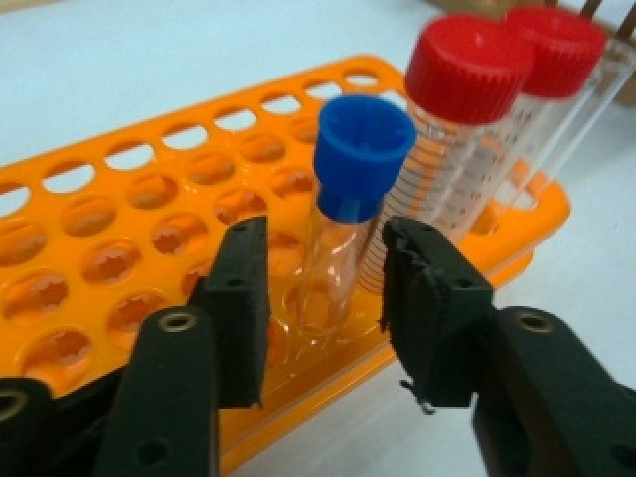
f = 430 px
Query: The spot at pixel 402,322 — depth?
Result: 8.8 cm
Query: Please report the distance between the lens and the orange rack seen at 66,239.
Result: 13.2 cm
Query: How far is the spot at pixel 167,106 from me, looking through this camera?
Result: 25.7 cm
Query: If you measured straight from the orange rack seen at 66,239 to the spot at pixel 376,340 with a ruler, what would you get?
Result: 10.1 cm
